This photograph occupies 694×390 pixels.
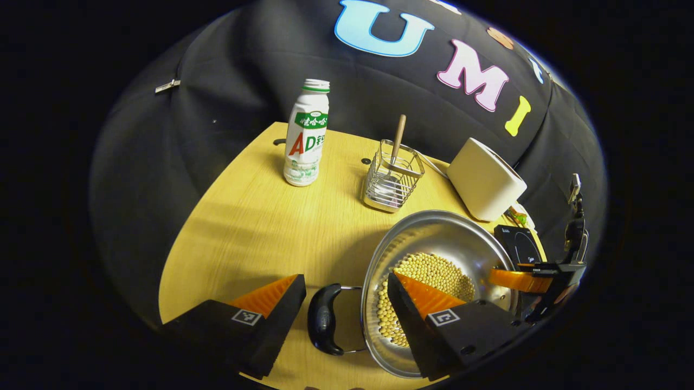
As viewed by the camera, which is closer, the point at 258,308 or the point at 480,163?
the point at 258,308

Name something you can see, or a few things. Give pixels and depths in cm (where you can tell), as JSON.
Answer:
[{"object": "wire basket", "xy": [391, 181]}, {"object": "pot", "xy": [441, 250], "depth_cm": 24.4}, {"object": "wooden-handled utensil", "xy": [397, 139], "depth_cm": 29.8}, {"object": "drink bottle", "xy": [304, 135], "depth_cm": 22.7}]

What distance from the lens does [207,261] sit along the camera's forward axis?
150 mm

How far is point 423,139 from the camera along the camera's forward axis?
1.964 ft

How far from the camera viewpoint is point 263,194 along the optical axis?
25.8 cm

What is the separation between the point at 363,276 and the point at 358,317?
63mm

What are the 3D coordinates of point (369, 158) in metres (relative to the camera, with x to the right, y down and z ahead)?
(0.059, -0.120, 0.438)

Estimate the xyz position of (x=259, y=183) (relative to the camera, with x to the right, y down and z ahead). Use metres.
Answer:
(-0.152, -0.030, 0.273)

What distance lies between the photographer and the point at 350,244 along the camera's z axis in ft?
0.77

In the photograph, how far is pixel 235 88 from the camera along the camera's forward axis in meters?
0.36

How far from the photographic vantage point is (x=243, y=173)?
0.28 metres

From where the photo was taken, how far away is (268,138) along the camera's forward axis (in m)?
0.40

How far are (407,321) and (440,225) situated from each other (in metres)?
0.18

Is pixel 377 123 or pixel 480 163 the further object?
pixel 377 123

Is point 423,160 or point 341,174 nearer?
point 341,174

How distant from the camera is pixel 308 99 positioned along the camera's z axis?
7.71 inches

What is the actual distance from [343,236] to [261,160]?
244 mm

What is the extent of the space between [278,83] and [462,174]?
2.072 feet
